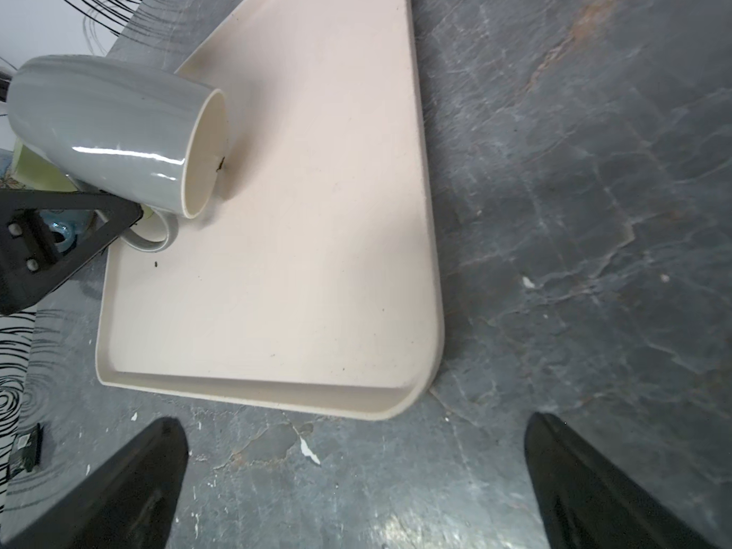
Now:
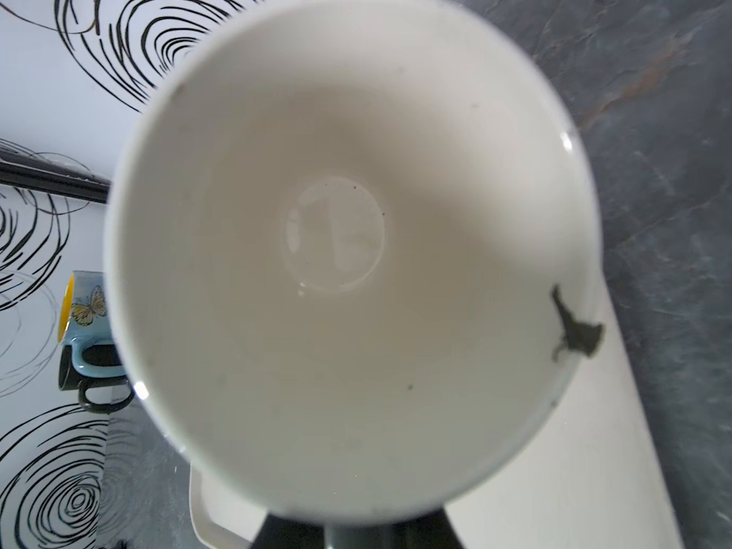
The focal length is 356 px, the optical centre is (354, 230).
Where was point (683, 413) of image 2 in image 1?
[454, 142]
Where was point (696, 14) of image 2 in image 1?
out of view
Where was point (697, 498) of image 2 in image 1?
[453, 201]
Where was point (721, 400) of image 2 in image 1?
[478, 124]
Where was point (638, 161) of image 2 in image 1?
out of view
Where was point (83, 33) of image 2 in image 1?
out of view
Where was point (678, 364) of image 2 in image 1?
[457, 106]
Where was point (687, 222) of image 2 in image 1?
out of view
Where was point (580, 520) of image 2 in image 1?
[378, 246]
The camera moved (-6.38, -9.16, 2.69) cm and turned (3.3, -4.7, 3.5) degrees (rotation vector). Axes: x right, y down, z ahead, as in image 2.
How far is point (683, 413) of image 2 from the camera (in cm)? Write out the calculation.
In image 1: (454, 142)
Lens distortion: small, but non-square pixels can throw off triangulation
Depth ≈ 12.7 cm
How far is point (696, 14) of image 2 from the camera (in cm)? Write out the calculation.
In image 1: out of view, so can't triangulate
Depth ≈ 14.4 cm
